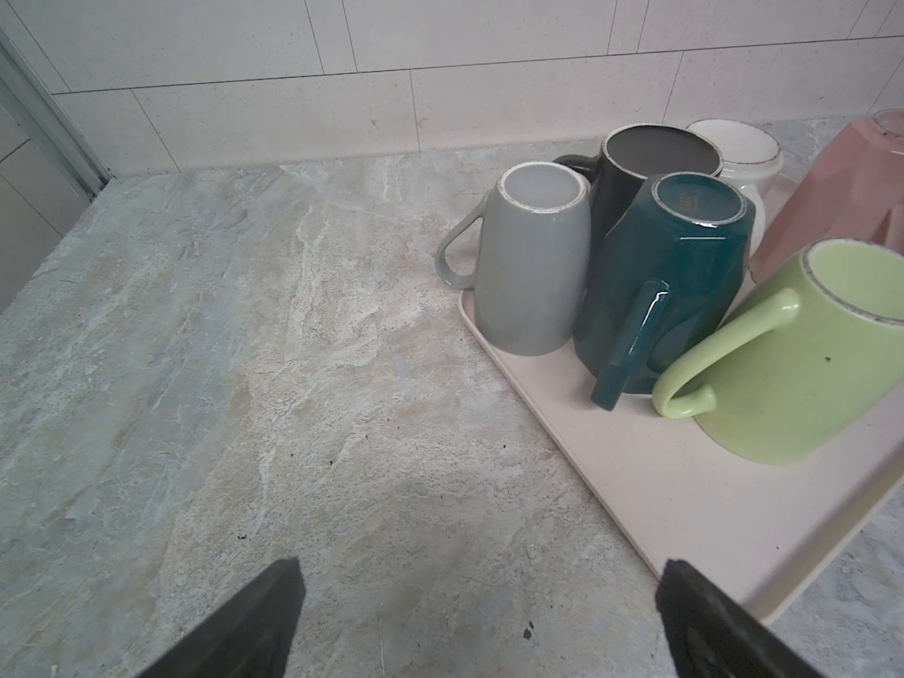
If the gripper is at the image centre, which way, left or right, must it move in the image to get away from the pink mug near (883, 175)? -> Left.
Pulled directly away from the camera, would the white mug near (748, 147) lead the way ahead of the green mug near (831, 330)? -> Yes.
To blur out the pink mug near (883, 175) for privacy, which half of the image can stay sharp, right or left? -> Left.
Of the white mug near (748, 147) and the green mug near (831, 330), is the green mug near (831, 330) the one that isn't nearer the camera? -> No.
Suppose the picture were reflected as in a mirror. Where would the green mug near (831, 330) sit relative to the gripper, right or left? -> Left.
